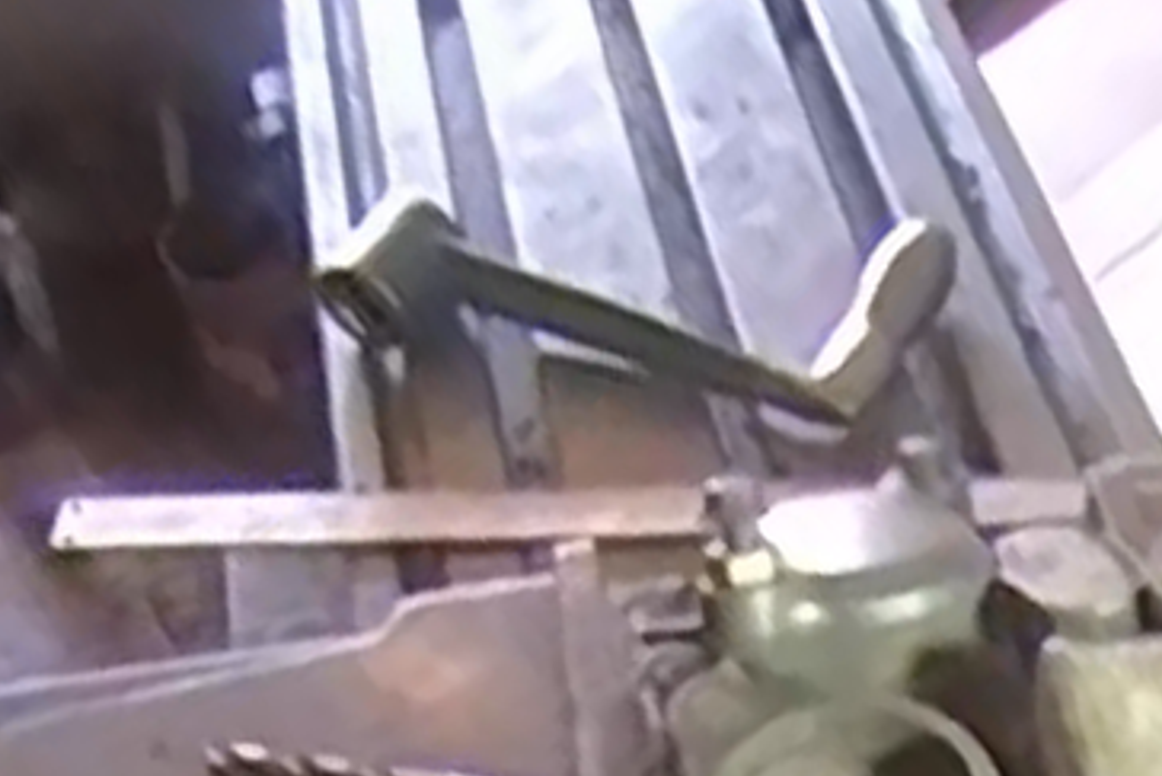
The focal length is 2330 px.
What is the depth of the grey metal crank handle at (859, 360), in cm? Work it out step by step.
Edge pixels: (311, 276), (940, 312)
Physical size ≈ 20.2 cm
Apparent size = sqrt((940 - 311)^2 + (312 - 276)^2) = 630 px
Distance = focal length * physical size / apparent size = 2330 * 20.2 / 630 = 74.7 cm
